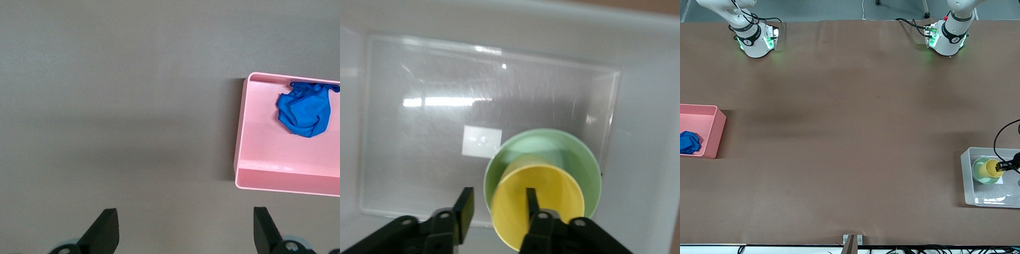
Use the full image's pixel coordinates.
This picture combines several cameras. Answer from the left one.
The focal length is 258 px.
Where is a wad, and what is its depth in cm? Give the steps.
Pixel: (305, 111)
Opposite edges: (278, 96), (330, 115)
Size in the image = sqrt((330 - 278)**2 + (115 - 96)**2) = 55 px
Physical size ~ 12.0 cm
Distance = focal length * physical size / size in the image = 258 * 12.0 / 55 = 56.3 cm
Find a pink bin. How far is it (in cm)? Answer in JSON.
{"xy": [301, 183], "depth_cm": 58.6}
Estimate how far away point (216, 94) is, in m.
0.608
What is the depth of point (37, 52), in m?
0.589
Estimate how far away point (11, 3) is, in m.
0.572
